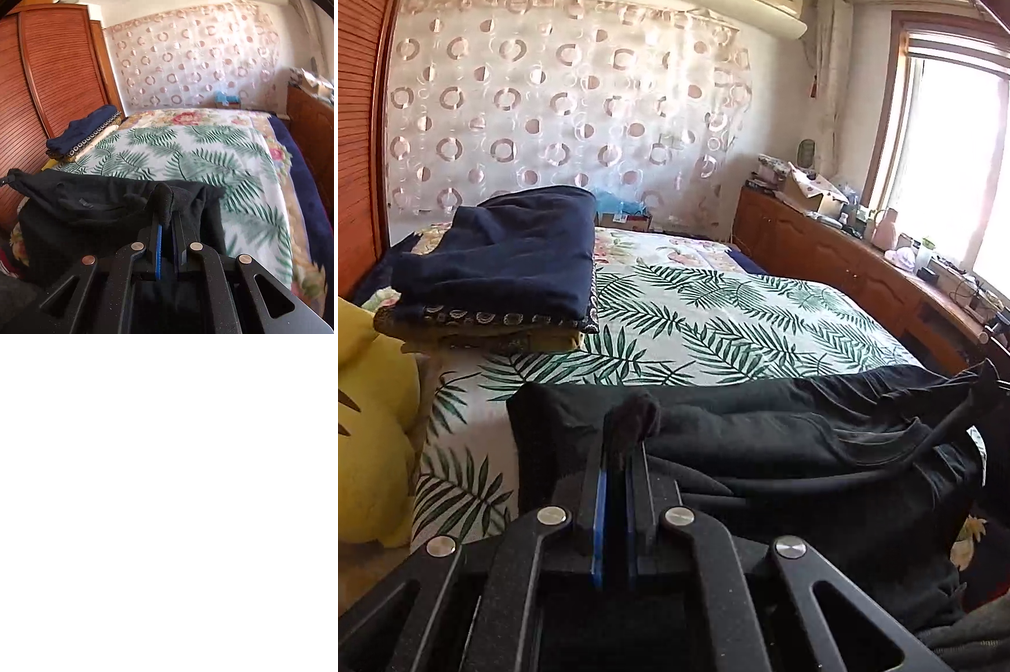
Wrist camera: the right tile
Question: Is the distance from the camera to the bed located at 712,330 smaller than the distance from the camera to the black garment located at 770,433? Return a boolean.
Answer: False

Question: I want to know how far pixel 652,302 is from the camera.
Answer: 45.3 cm

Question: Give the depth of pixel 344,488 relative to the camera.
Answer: 22.5 cm

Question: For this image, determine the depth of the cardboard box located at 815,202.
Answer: 183.9 cm

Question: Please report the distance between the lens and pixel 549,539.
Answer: 6.2 cm

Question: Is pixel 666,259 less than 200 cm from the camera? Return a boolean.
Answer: True

